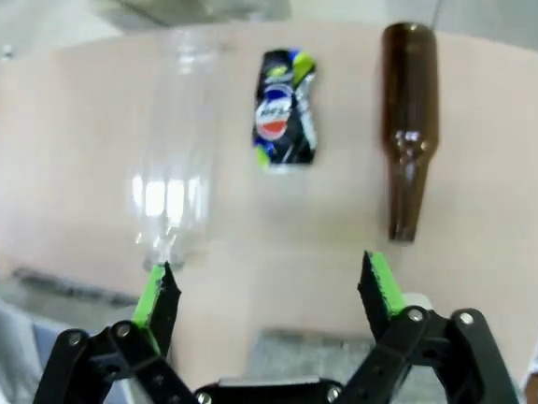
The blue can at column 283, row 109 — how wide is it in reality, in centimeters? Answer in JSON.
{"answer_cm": 5.0}
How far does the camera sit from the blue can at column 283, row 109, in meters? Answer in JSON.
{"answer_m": 0.283}
